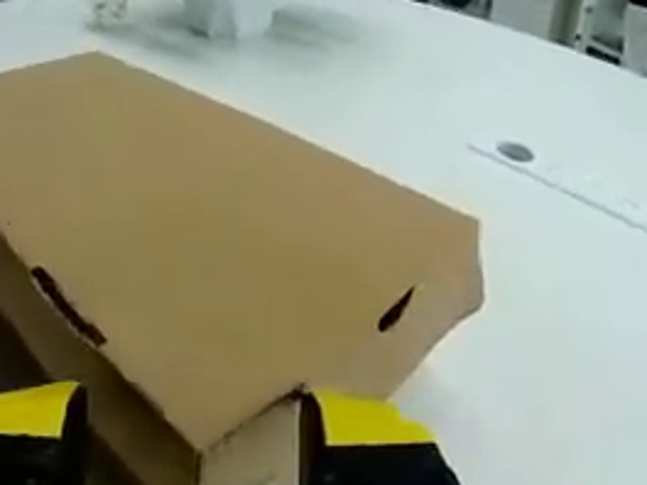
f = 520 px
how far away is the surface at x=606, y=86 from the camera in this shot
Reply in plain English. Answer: That's 73.5 cm.
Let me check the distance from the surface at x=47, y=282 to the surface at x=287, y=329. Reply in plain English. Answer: ~6.9 cm
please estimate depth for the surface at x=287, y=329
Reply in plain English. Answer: Estimated at 13.5 cm.
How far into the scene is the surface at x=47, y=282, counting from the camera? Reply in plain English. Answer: Roughly 13.3 cm.
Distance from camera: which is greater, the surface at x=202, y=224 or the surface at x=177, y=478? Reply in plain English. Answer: Probably the surface at x=202, y=224.
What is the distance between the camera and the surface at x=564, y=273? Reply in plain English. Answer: Looks like 34.6 cm.
